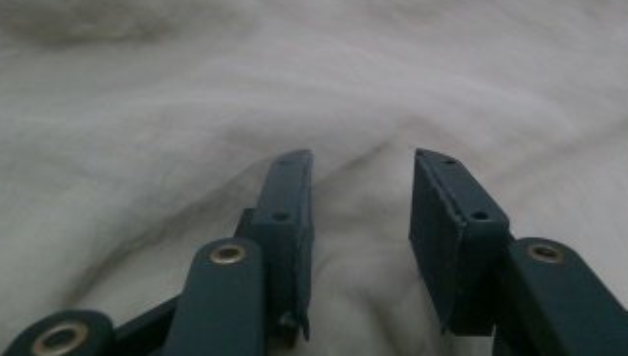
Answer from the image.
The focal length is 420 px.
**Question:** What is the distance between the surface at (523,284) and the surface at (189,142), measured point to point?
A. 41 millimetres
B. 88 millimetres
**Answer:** B.

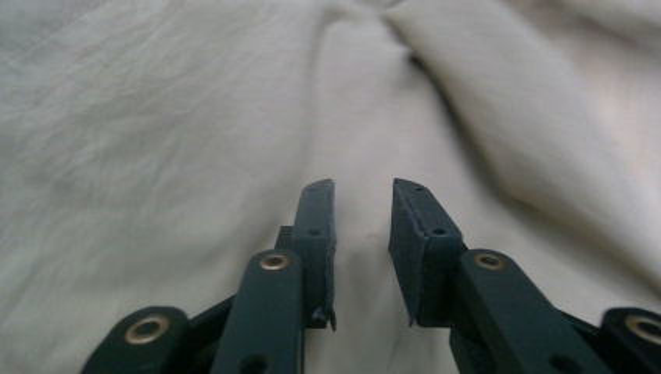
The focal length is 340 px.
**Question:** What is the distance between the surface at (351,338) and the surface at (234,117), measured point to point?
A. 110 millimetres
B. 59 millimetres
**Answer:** A.

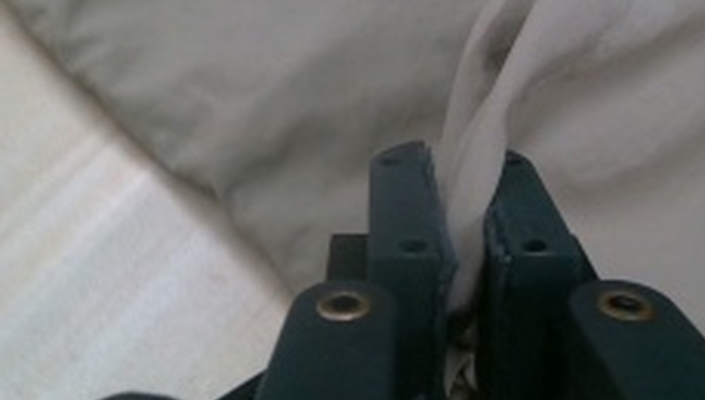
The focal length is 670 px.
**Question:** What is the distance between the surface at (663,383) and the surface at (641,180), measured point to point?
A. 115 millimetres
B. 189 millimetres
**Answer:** A.

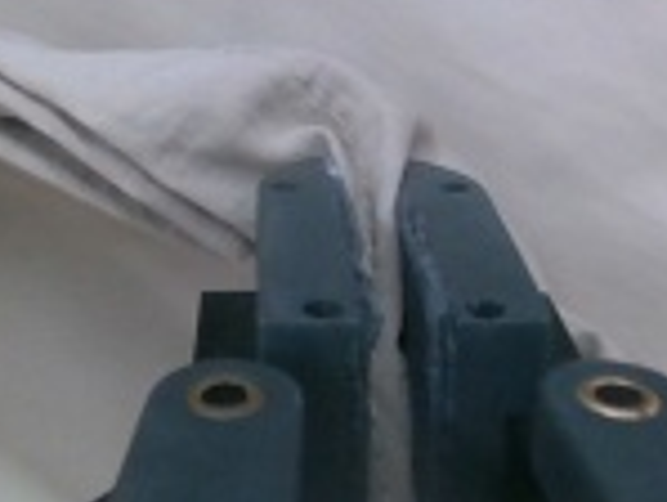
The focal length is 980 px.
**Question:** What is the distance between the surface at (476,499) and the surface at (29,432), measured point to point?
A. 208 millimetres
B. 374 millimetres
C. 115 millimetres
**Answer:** C.

